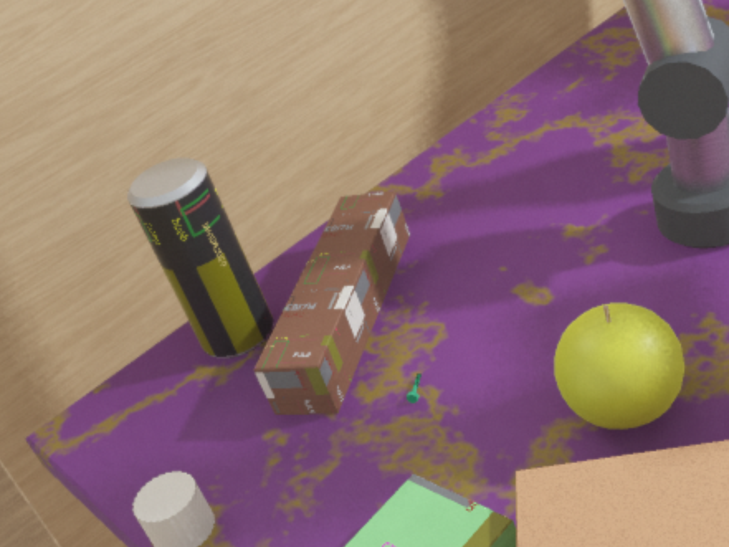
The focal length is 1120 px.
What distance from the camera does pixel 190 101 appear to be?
0.914 m

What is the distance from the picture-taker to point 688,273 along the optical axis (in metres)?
0.697

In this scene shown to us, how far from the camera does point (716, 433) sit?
0.586 m

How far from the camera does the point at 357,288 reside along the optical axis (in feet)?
2.397

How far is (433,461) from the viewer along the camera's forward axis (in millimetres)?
633

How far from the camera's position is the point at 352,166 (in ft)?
3.409

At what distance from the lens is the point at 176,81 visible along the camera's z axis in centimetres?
90.1

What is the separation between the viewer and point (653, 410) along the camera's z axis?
1.901 feet
